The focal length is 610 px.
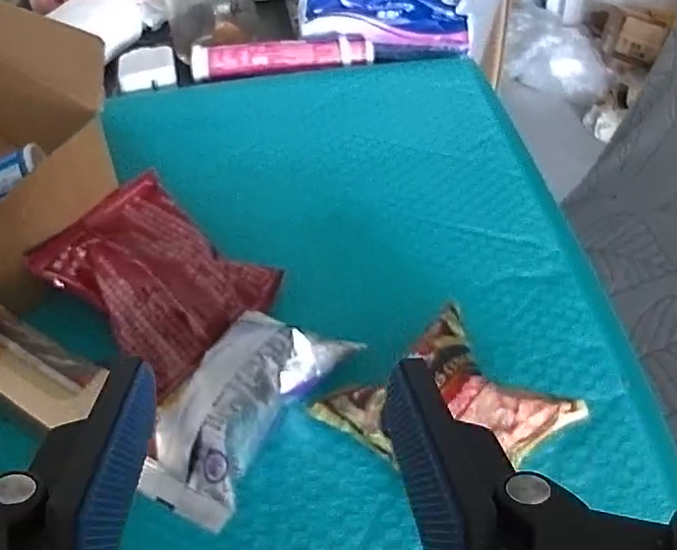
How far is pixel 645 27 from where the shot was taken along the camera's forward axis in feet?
5.17

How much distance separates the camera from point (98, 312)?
308mm

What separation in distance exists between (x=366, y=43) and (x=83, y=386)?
0.35 metres

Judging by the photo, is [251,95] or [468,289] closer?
[468,289]

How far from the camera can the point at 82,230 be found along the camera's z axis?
0.30 m

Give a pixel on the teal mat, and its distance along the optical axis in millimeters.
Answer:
(333, 183), 372 millimeters

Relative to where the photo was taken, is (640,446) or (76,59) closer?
(640,446)

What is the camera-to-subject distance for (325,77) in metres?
0.44

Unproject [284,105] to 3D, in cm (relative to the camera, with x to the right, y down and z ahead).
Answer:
(-3.8, -12.1, 42.1)

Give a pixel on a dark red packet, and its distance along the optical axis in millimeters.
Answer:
(156, 281), 289 millimeters

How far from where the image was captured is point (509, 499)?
0.08 m

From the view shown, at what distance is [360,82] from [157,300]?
237mm

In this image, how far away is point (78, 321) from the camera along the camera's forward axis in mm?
304

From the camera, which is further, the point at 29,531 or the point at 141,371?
the point at 141,371

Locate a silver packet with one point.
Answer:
(230, 418)

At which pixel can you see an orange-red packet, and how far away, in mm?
[520,413], 228 mm

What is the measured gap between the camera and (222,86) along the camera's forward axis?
436 millimetres

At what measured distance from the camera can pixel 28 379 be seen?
0.750ft

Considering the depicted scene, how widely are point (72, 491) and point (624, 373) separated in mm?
272

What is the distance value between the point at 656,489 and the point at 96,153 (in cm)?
32.4

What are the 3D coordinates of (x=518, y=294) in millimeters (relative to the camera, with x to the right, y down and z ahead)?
(97, 11, 315)

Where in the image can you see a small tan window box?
(19, 355)
